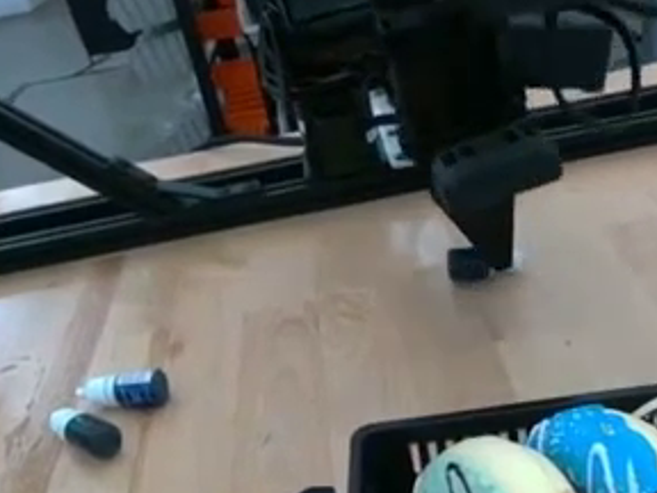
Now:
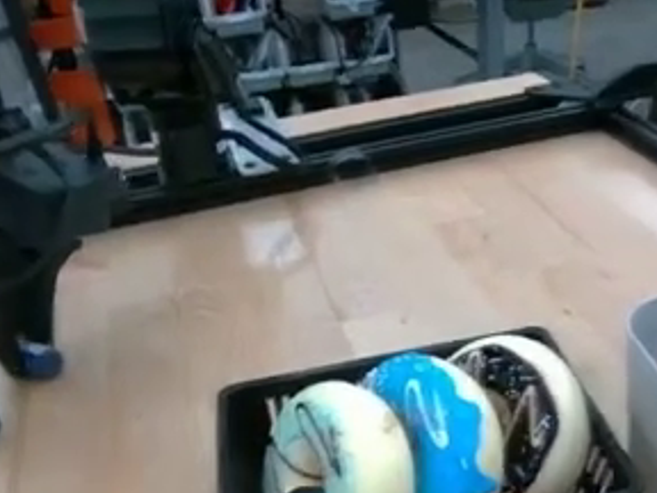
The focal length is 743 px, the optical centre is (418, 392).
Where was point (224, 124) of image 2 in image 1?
[376, 110]
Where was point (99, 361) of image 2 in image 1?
[229, 373]
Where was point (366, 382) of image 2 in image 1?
[533, 438]
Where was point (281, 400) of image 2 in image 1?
[428, 450]
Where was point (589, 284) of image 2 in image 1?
out of view
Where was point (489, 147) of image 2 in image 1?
out of view
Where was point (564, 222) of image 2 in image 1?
out of view
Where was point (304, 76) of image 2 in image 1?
hidden
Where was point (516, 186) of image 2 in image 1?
out of view
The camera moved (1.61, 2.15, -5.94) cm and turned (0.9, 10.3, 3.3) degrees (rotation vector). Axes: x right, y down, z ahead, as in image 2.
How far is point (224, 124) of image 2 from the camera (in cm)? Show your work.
In image 1: (376, 110)
Lens distortion: small
Corrected for the turn = (376, 110) rotated by (-0.9, -10.3, -3.3) degrees = (223, 122)
Disparity in y = 122 - 124 = -2 px, too small to triangulate
Estimated depth ≈ 60.9 cm
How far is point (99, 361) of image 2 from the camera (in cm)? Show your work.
In image 1: (229, 373)
Lens distortion: small
Corrected for the turn = (229, 373) rotated by (-0.9, -10.3, -3.3) degrees = (78, 399)
Disparity in y = 399 - 361 = 38 px
Pixels from centre = 399 - 392 = 7 px
Depth = (focal length * move down - pixels from centre * move ahead) / disparity = (743 * 2.15 - 7 * (-5.94)) / 38 = (1597.45 - (-41.58)) / 38 = 1639.03 / 38 = 43.1 cm
